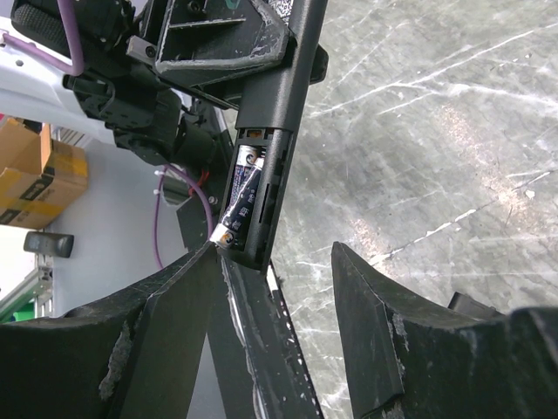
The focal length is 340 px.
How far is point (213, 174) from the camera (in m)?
0.48
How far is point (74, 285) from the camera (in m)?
0.64
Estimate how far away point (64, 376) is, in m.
0.05
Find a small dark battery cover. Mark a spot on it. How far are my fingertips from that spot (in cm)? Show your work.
Where the fingertips would meet: at (272, 250), depth ≈ 14.9 cm
Small dark battery cover: at (45, 243), depth ≈ 70.5 cm
Forward = object depth - fingertip depth = 70.5 - 14.9 = 55.6 cm
Right of the fingertips ≈ -49.2 cm
Down from the fingertips ≈ 5.7 cm
Total distance = √(forward² + right² + down²) = √(55.6² + (-49.2)² + 5.7²) = 74.5 cm
